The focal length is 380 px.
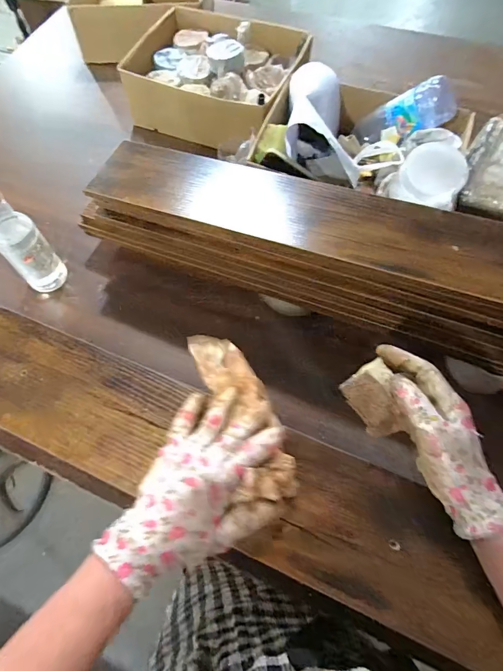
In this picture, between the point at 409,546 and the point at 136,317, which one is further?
the point at 136,317

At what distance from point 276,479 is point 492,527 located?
0.170m

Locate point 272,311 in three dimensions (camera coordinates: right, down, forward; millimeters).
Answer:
(31, -41, 614)

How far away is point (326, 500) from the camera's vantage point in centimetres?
37.6

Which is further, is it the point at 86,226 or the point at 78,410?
the point at 86,226

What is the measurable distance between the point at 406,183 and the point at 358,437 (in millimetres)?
356

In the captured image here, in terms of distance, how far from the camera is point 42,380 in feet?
1.348

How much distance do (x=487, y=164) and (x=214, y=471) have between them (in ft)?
2.054

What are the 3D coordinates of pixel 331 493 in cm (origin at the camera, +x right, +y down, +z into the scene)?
(7.2, 14.6, 37.8)

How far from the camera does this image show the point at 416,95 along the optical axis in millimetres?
599

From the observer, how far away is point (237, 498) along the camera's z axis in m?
0.347

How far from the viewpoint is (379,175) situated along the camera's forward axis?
651mm

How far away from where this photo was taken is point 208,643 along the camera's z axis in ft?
1.436

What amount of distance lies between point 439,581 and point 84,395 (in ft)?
1.227

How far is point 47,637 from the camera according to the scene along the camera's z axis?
0.951 feet

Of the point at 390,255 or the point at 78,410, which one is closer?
the point at 78,410

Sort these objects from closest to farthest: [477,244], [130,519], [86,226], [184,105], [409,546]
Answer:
[130,519], [409,546], [477,244], [86,226], [184,105]

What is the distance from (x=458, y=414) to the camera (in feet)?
1.156

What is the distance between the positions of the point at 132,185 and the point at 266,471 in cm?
41.9

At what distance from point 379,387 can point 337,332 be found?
0.223 m

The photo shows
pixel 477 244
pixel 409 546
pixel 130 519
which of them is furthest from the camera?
pixel 477 244

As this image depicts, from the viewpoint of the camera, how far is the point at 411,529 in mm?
370

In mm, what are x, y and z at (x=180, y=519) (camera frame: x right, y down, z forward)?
(-61, 153, 327)
